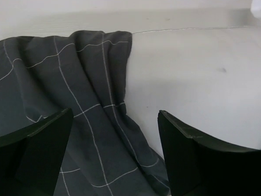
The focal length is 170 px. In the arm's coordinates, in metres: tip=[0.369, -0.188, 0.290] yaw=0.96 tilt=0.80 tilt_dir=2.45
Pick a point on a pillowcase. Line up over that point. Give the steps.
Pillowcase: pixel (60, 96)
Going straight down, the gripper lands at: (111, 102)
Gap right in the picture ≈ -0.067 m
Gap up in the picture ≈ 0.005 m
Picture right, in the arm's axes = (cos(yaw), sin(yaw)) = (cos(0.96), sin(0.96)) = (0.574, 0.819)
Picture up, in the arm's axes = (-sin(yaw), cos(yaw)) = (-0.819, 0.574)
Move = gap right * picture right + gap up * picture up = -0.067 * (0.574, 0.819) + 0.005 * (-0.819, 0.574) = (-0.043, -0.052) m
Target = tip + move = (0.369, -0.188) + (-0.043, -0.052) = (0.326, -0.240) m
Distance to move = sqrt((-0.043)^2 + (-0.052)^2) = 0.067 m
Already lined up (within 0.02 m)? 0.067 >= 0.02, so no
